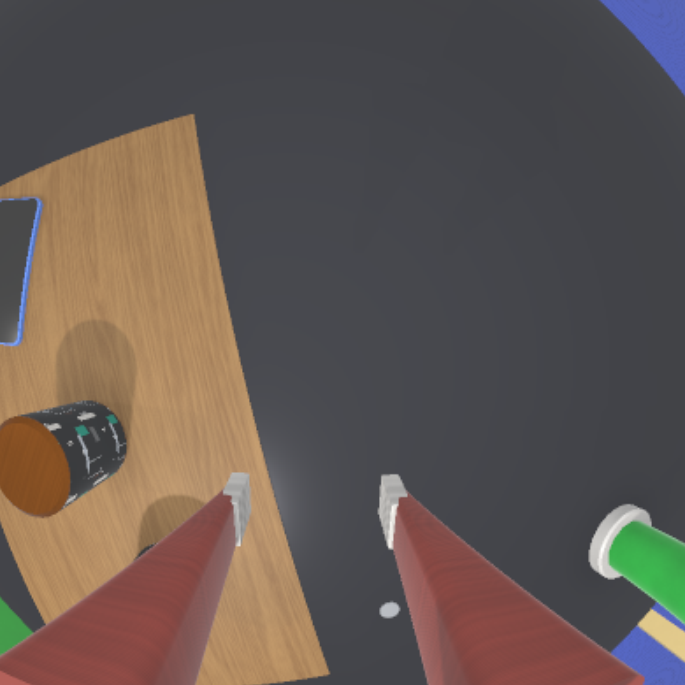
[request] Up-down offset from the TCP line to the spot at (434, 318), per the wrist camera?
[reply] 5.8 cm up relative to the gripper axis.
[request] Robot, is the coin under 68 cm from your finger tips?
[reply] Yes.
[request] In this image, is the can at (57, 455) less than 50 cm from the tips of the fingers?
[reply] Yes.
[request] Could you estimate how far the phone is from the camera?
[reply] Its depth is about 32.4 cm.
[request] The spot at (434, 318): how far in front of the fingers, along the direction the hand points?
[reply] 20.7 cm ahead.
